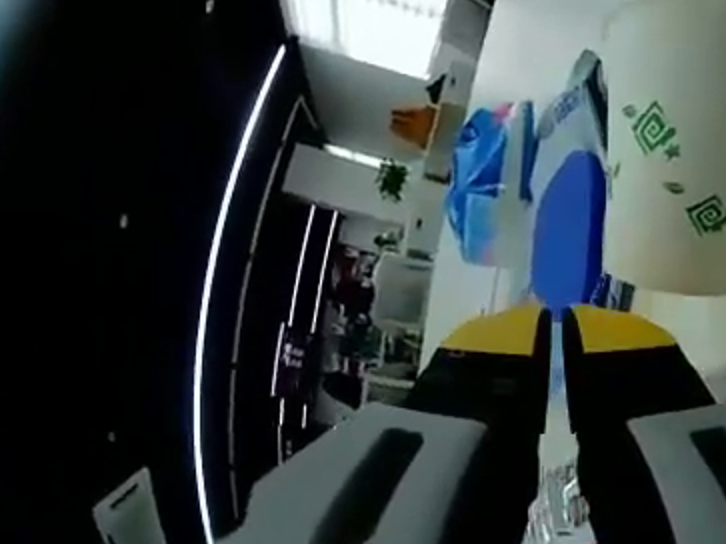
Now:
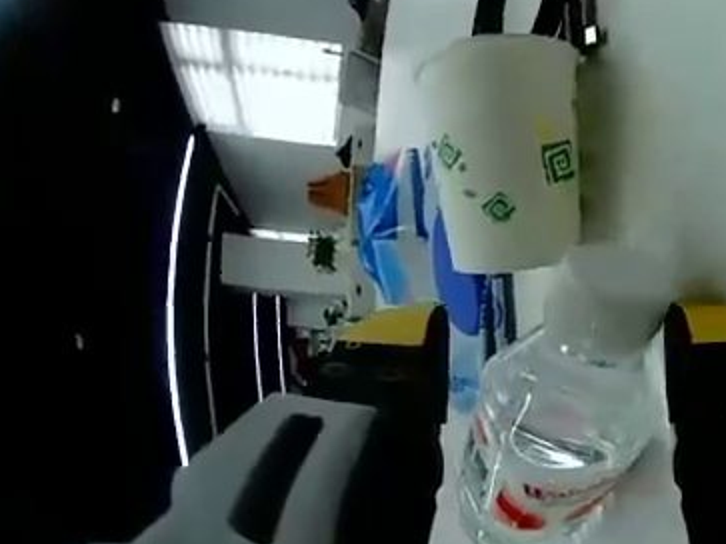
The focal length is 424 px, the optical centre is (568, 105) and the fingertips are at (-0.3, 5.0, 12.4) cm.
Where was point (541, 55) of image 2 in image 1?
out of view
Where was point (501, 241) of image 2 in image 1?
[688, 253]
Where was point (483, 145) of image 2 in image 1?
[695, 126]
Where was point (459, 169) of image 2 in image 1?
[666, 152]
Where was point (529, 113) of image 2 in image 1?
out of view
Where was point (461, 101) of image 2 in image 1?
[675, 66]
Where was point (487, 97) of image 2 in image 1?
[711, 68]
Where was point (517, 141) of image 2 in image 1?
out of view
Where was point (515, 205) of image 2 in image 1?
out of view
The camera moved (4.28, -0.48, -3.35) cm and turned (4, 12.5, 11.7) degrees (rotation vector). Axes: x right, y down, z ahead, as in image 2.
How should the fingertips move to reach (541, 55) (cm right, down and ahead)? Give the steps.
Match in image 1: out of view, so can't triangulate
Depth ≈ 15.6 cm
Right of the camera = (x - centre x) × depth / focal length = (541 - 568) × 15.6 / 424 = -1.0 cm
Down from the camera = (y - centre y) × depth / focal length = (55 - 105) × 15.6 / 424 = -1.8 cm
Offset = (right, down, depth) - fingertips = (-1.0, -1.8, 15.6) - (-0.3, 5.0, 12.4) = (-0.7, -6.8, 3.2) cm
Is that point where the fingertips would close? no
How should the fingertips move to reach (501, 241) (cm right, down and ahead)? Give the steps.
Match in image 1: (688, 253)
Lens distortion: too large to triangulate
Depth ≈ 14.6 cm
Right of the camera ≈ -2.4 cm
Down from the camera ≈ 4.9 cm
Offset = (right, down, depth) - fingertips = (-2.4, 4.9, 14.6) - (-0.3, 5.0, 12.4) = (-2.1, -0.1, 2.2) cm
Is that point where the fingertips would close? no
